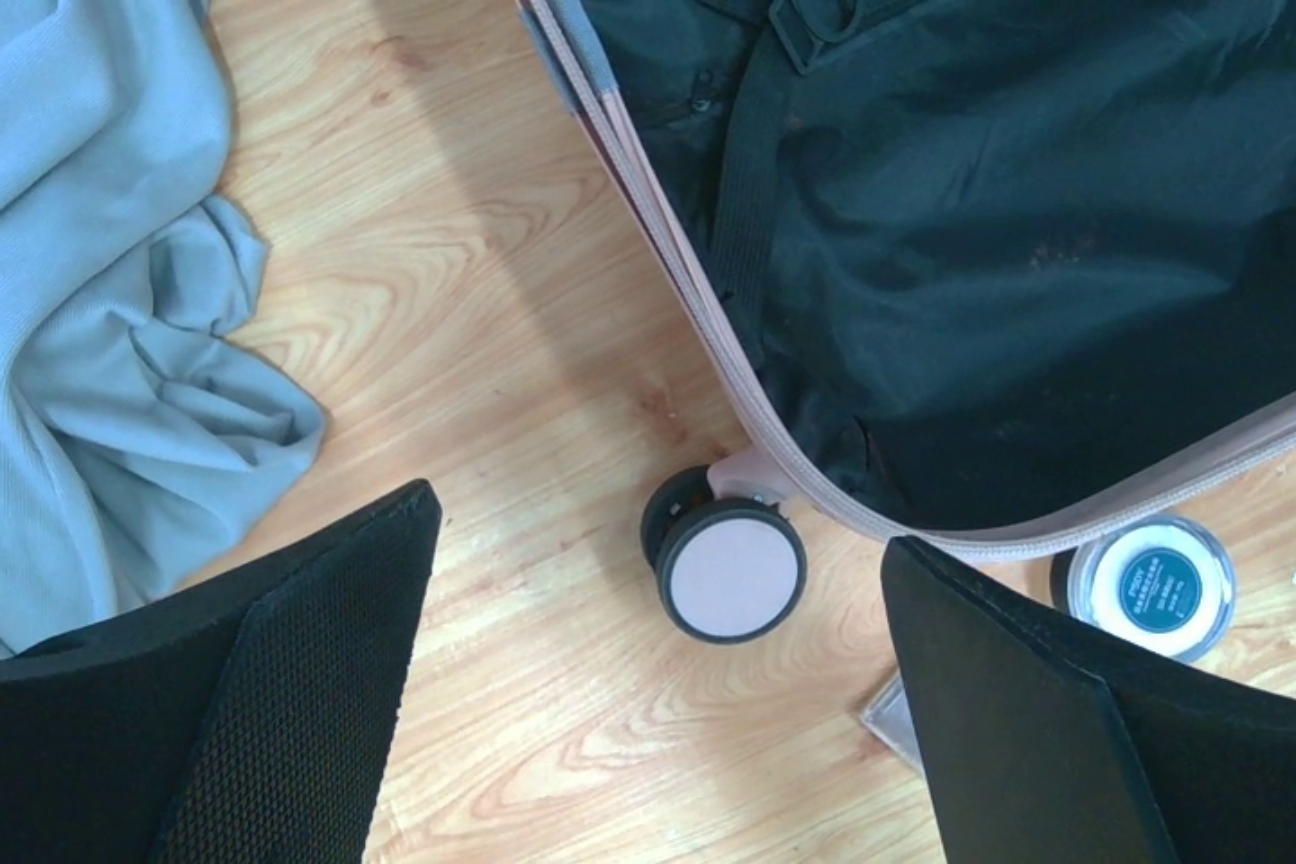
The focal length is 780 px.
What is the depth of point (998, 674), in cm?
9.7
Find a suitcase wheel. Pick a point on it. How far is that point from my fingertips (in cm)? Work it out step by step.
Where the fingertips would meet: at (656, 537), depth ≈ 14.9 cm
Suitcase wheel: at (722, 548), depth ≈ 27.1 cm
Forward = object depth − fingertip depth = 27.1 − 14.9 = 12.2 cm
Right of the fingertips ≈ 2.3 cm
Down from the fingertips ≈ 1.9 cm
Distance = √(forward² + right² + down²) = √(12.2² + 2.3² + 1.9²) = 12.6 cm
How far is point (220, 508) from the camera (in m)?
0.30
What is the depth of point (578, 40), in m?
0.21
